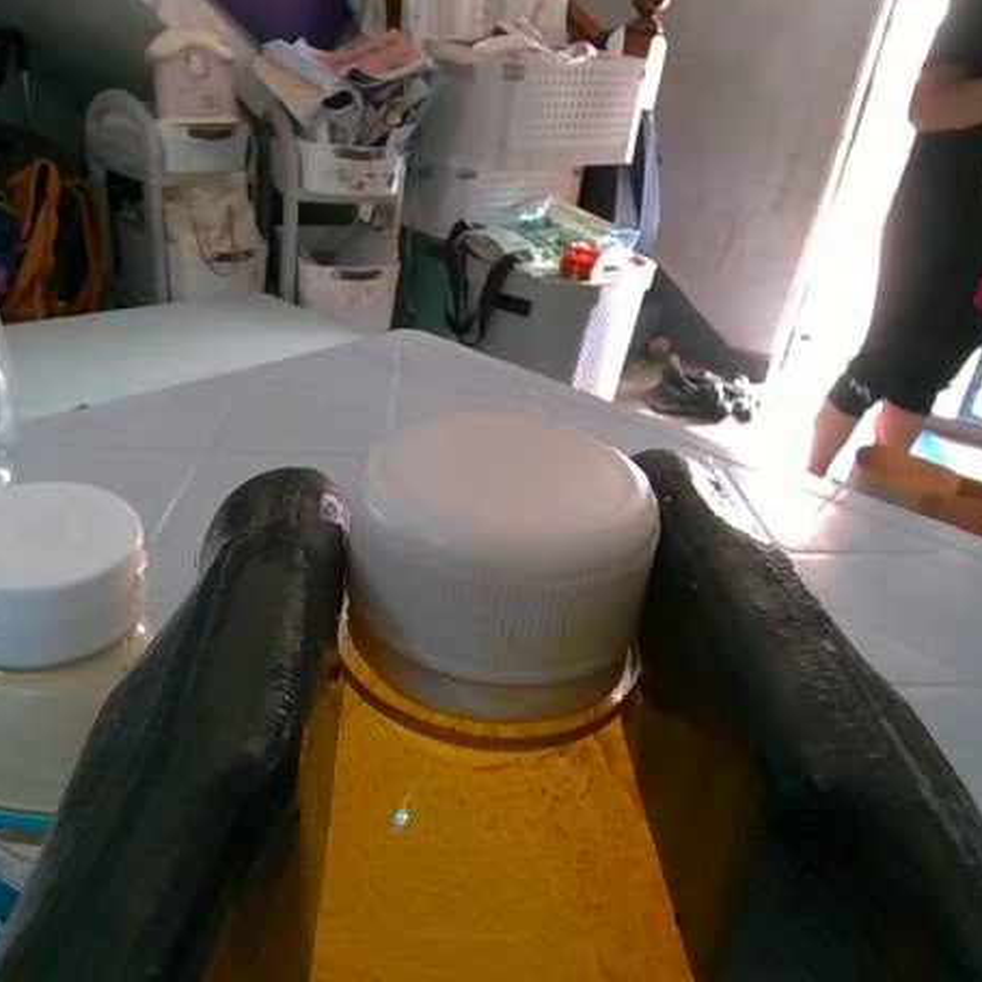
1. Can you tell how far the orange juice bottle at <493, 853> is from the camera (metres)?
0.081 m
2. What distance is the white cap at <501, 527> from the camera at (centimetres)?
7.2 cm
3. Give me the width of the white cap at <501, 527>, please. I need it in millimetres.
26 mm
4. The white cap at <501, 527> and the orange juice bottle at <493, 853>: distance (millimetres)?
32 mm
